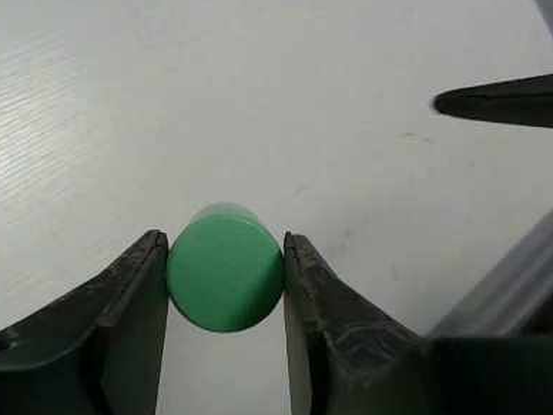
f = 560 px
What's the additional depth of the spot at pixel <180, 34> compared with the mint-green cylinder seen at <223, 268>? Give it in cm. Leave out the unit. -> 24.8
